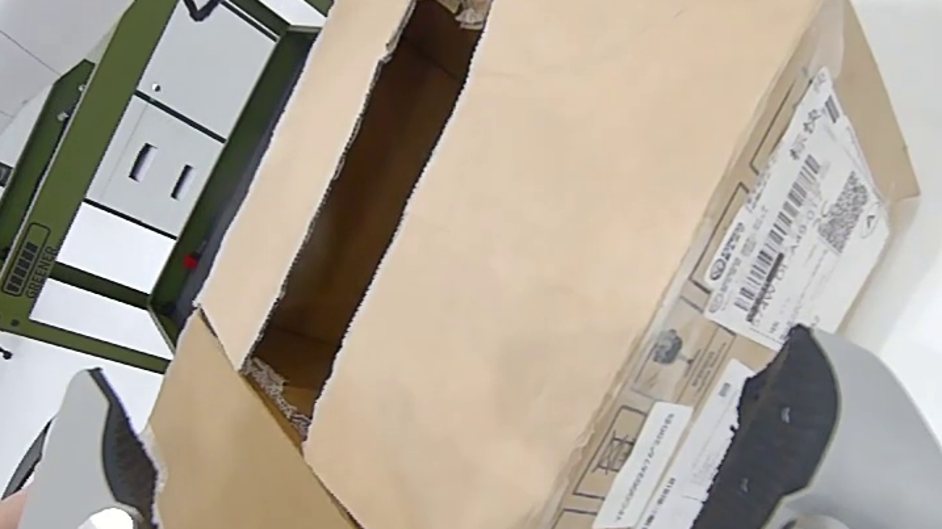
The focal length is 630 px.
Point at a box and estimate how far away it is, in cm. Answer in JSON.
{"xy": [589, 135], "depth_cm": 21.3}
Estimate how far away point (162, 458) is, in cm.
39.1
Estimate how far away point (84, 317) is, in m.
2.469
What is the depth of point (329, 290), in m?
0.457
